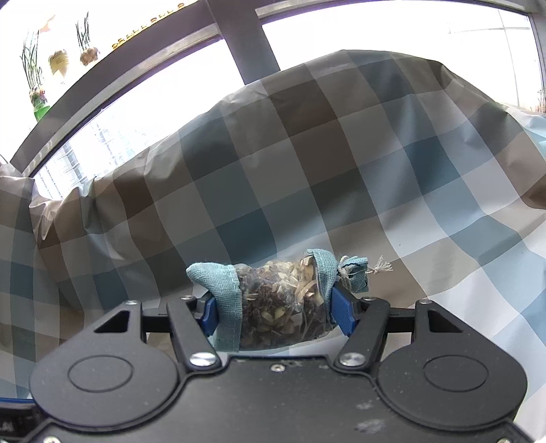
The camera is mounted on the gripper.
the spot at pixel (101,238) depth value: 0.319 m
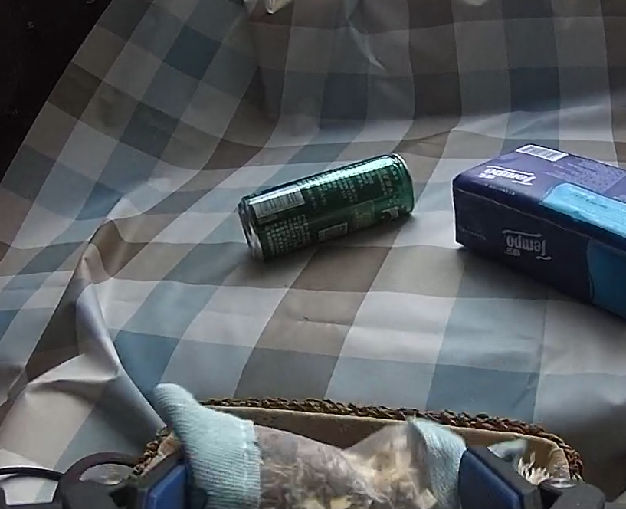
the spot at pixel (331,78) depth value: 0.740 m
